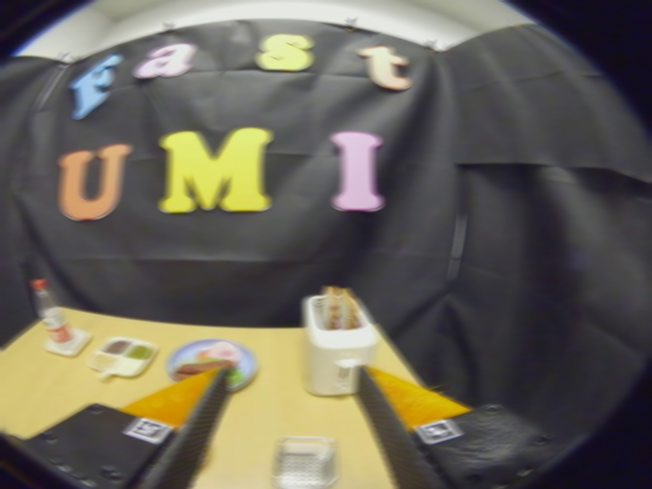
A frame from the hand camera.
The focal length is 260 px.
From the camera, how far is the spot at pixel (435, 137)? The camera sees the spot at pixel (435, 137) at a depth of 83.7 centimeters.
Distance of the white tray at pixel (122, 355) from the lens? The white tray at pixel (122, 355) has a depth from the camera of 40.1 centimeters.
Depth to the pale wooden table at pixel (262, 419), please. The distance from the camera to the pale wooden table at pixel (262, 419) is 34.1 centimeters.
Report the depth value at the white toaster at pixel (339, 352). The camera's distance to the white toaster at pixel (339, 352) comes out to 38.5 centimeters.
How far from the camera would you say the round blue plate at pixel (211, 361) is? The range from the camera to the round blue plate at pixel (211, 361) is 47.3 centimeters.
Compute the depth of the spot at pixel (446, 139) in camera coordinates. The distance from the camera to the spot at pixel (446, 139) is 82.7 centimeters.
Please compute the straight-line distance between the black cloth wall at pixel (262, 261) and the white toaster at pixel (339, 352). The estimated distance from the white toaster at pixel (339, 352) to the black cloth wall at pixel (262, 261) is 48.7 centimeters.
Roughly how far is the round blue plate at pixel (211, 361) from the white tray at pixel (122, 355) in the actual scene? The round blue plate at pixel (211, 361) and the white tray at pixel (122, 355) are 23.9 centimeters apart.
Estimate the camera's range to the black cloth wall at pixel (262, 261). The black cloth wall at pixel (262, 261) lies at roughly 79.3 centimeters from the camera.
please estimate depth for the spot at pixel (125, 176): From the viewpoint of this photo, the spot at pixel (125, 176) is 63.4 centimeters away.
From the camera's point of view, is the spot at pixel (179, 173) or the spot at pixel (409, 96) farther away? Of the spot at pixel (409, 96) and the spot at pixel (179, 173), the camera is farther from the spot at pixel (409, 96).
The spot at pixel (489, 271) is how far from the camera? Relative to the camera, the spot at pixel (489, 271) sits at a depth of 72.4 centimeters.
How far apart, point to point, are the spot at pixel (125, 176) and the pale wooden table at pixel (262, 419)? The distance of the spot at pixel (125, 176) from the pale wooden table at pixel (262, 419) is about 90.0 centimeters.
